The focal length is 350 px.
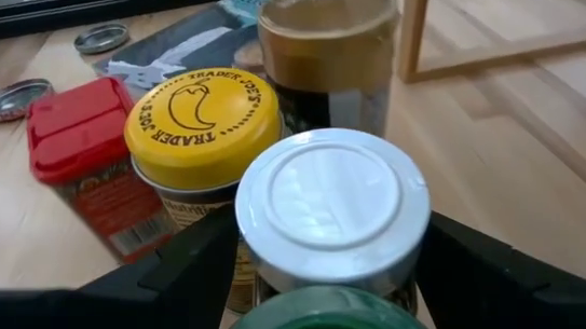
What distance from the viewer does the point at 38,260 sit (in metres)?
0.20

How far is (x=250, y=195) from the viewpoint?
0.08 meters

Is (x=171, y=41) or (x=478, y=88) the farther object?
(x=171, y=41)

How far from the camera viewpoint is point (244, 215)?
81 mm

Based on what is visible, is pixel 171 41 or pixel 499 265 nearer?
pixel 499 265

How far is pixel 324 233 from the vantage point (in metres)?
0.07

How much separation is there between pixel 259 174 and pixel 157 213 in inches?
4.24

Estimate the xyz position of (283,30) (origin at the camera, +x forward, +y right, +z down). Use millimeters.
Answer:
(131, -4, -50)

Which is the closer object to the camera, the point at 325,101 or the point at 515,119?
the point at 325,101

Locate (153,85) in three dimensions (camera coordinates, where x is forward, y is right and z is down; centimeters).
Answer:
(30.0, -11.9, -6.7)

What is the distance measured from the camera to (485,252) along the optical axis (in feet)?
0.24

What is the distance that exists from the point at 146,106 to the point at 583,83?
0.31 metres

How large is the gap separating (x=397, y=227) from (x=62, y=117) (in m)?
0.16

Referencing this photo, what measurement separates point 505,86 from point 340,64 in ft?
0.67

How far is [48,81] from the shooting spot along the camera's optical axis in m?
0.34

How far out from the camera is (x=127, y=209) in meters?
0.16

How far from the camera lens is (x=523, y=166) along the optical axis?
0.21m
